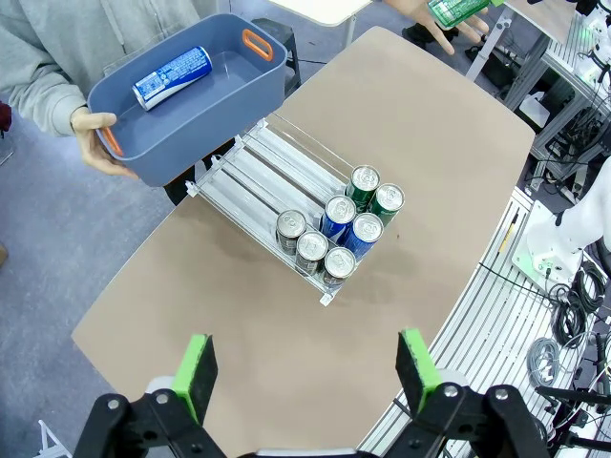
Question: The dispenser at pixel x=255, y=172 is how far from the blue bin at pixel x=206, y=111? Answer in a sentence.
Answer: The 3D distance between the blue bin at pixel x=206, y=111 and the dispenser at pixel x=255, y=172 comes to 29.4 cm.

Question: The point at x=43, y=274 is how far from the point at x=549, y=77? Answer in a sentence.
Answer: The 3D distance between the point at x=549, y=77 and the point at x=43, y=274 comes to 326.4 cm.

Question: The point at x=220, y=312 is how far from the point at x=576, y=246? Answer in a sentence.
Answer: The 3D distance between the point at x=576, y=246 and the point at x=220, y=312 comes to 86.9 cm.

